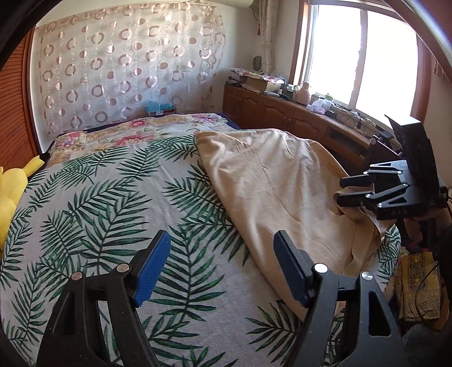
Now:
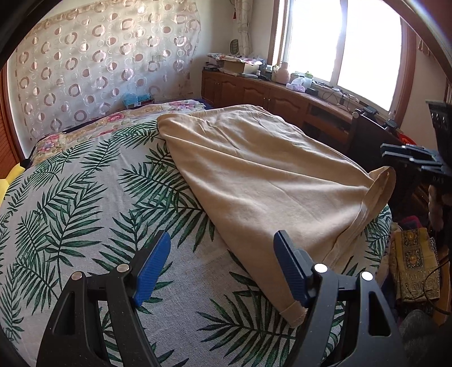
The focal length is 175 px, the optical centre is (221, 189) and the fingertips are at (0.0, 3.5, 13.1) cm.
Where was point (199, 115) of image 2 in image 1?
[235, 135]
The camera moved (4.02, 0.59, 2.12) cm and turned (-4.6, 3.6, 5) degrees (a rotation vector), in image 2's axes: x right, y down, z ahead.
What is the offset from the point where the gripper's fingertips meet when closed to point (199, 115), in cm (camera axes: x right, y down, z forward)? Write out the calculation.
In image 1: (235, 135)
Lens distortion: too large to triangulate
Depth by eye ≈ 32.1 cm
Right of the camera ≈ -4.4 cm
Down from the camera ≈ -14.6 cm
From the fingertips = (right, down, depth) - fingertips = (-4.4, -14.6, 32.1) - (0.0, 3.5, 13.1) = (-4.4, -18.1, 19.0) cm
Is that point where the fingertips would close? no
